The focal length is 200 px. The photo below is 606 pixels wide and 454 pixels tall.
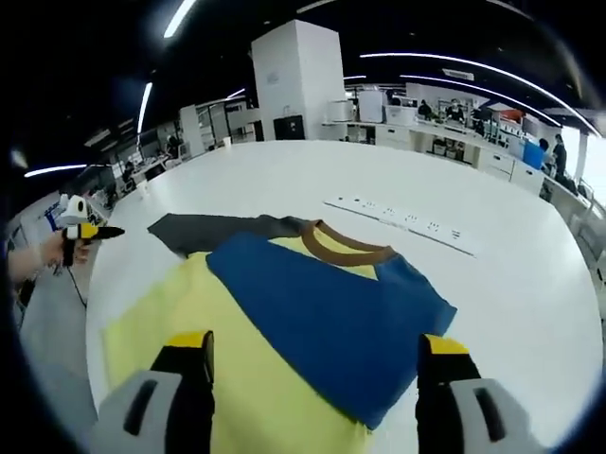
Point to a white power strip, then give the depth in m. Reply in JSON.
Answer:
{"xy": [398, 222], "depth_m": 0.317}

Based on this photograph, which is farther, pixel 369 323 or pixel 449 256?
pixel 449 256

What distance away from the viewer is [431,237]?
0.277 meters

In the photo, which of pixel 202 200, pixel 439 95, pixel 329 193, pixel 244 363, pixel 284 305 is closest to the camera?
pixel 244 363

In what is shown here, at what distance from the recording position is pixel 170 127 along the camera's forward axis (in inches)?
150.83

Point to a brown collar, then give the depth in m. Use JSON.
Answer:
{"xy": [347, 257], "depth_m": 0.248}

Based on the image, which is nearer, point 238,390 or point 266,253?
point 238,390

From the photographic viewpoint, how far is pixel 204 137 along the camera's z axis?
4517mm

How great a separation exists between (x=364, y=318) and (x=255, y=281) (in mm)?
133

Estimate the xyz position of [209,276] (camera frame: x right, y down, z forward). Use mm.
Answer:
(-141, 48, 246)

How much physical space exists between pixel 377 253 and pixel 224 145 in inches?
64.32

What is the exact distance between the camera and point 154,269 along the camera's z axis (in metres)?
0.279

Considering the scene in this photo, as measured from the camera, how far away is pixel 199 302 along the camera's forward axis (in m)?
0.215

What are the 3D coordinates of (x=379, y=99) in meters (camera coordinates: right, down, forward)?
(0.682, -1.458, 1.596)

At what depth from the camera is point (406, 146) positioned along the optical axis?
1732 millimetres

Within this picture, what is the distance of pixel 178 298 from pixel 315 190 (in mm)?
357

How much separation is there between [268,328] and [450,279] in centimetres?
22.4

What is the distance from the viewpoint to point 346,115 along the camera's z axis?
6.399 feet

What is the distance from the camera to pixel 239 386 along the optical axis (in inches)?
5.31
